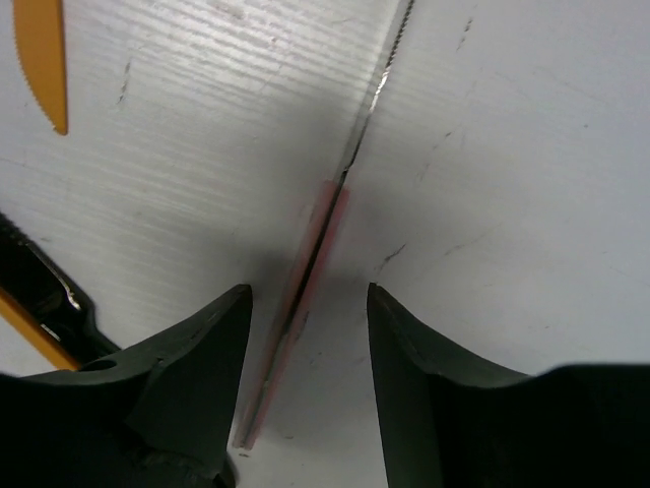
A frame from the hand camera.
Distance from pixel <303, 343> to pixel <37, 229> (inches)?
4.1 inches

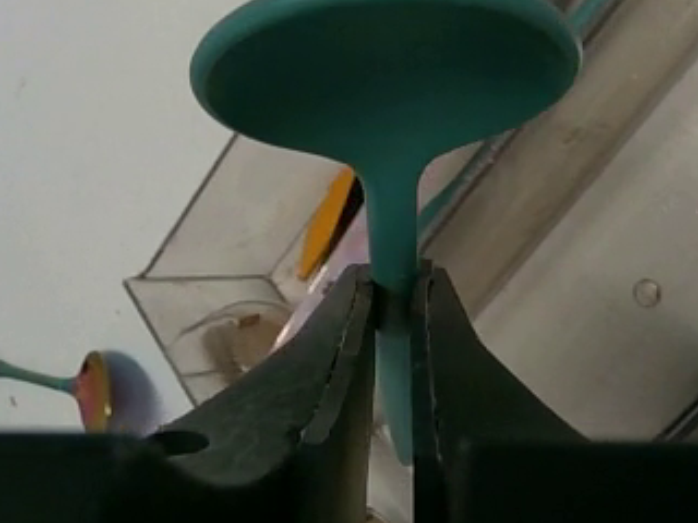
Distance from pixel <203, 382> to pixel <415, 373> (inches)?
7.8 inches

